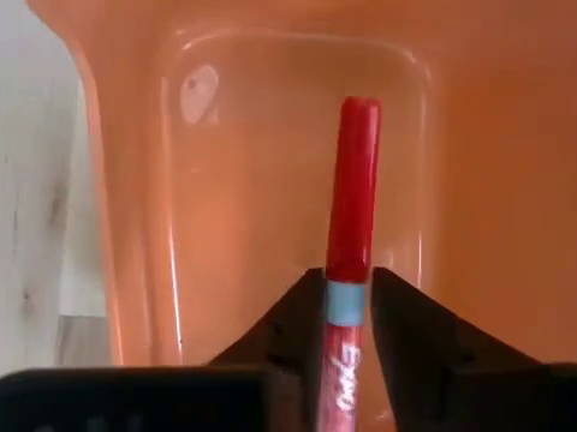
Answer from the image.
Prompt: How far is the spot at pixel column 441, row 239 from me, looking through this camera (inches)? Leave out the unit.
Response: 6.5

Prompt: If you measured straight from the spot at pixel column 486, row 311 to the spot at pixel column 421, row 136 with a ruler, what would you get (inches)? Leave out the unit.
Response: 2.9

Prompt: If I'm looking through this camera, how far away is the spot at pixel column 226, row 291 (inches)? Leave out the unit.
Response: 6.1

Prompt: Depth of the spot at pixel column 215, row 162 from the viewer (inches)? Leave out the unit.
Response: 5.8

